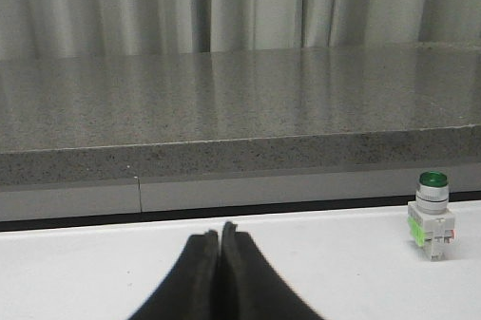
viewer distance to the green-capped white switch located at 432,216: 43.2 cm
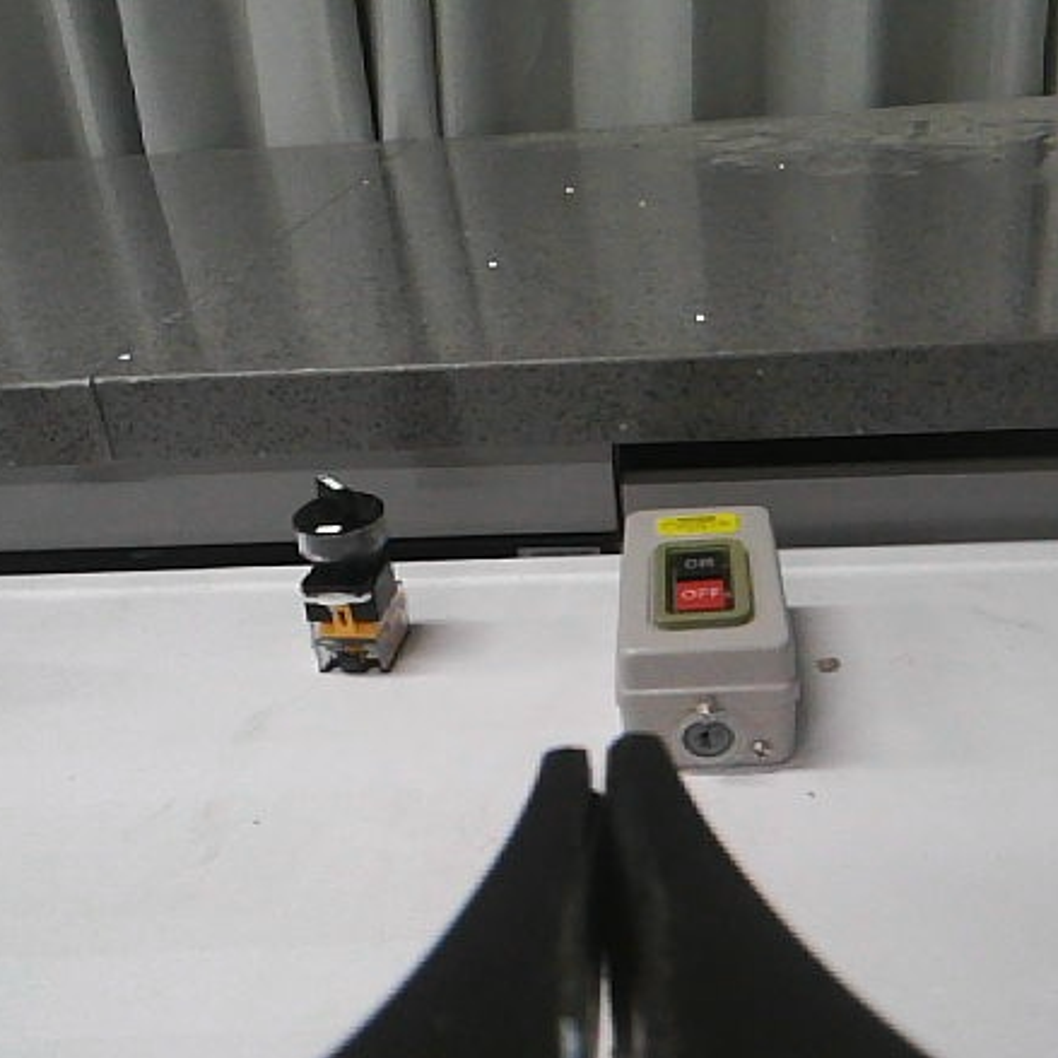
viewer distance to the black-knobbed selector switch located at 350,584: 44.7 cm
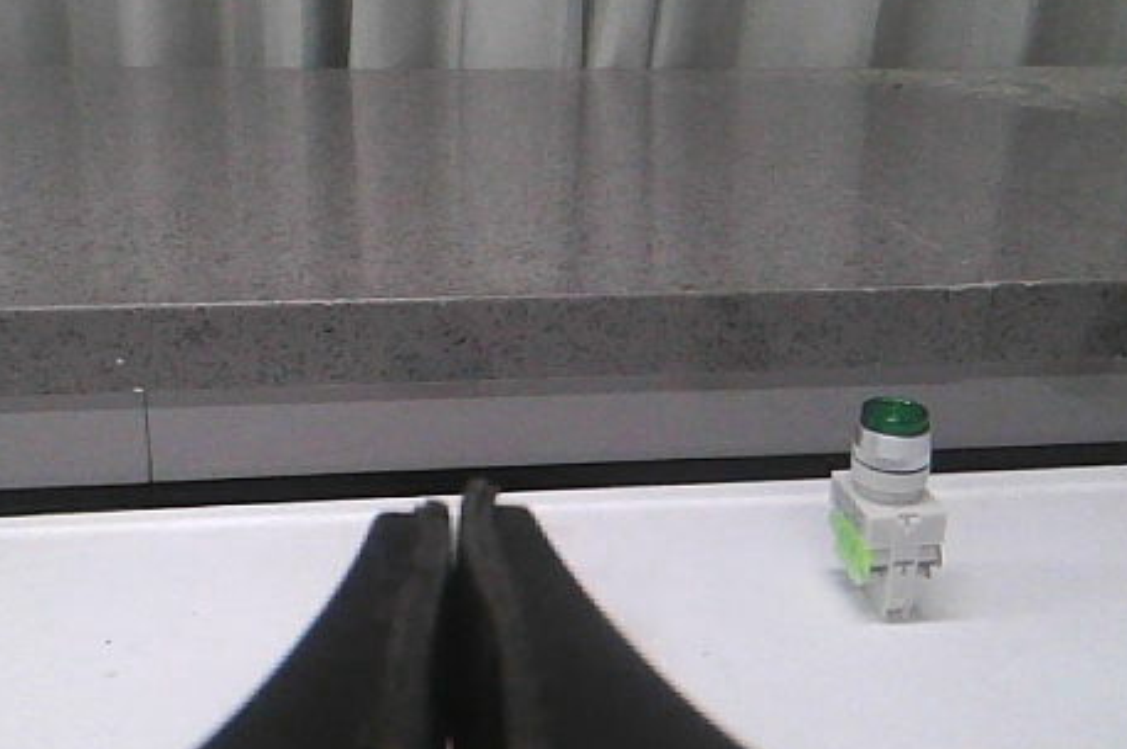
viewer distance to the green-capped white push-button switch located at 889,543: 44.6 cm
